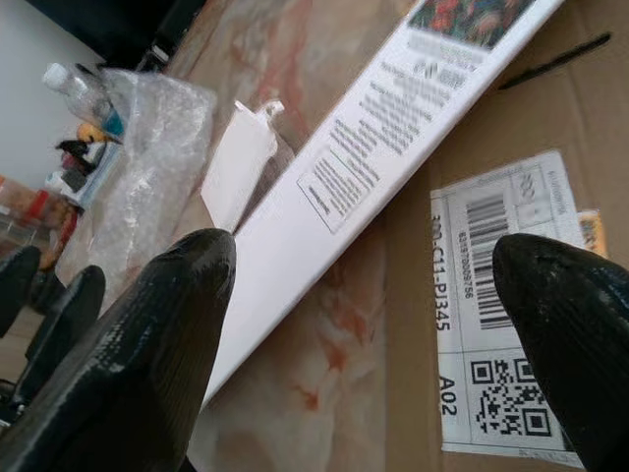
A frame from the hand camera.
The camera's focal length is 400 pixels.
Question: I'm trying to figure out if the long box seen at [393, 129] or the spot at pixel [151, 103] is closer to the camera. Which? Tell me briefly.
Answer: the long box seen at [393, 129]

Question: In this picture, how far from the camera is the spot at pixel [268, 375]? Measure in m. Round it. Answer in a sentence.
Answer: It's roughly 0.20 m from the lens.

Question: I'm trying to figure out if the spot at pixel [130, 99] or the spot at pixel [499, 169] is closer to the camera. Which? Answer in a sentence.
Answer: The spot at pixel [499, 169] sits closer.

Question: How far from the camera would you say the spot at pixel [568, 117] is? Measure in m. Round it. Tell me briefly.
Answer: 0.14 m, roughly.

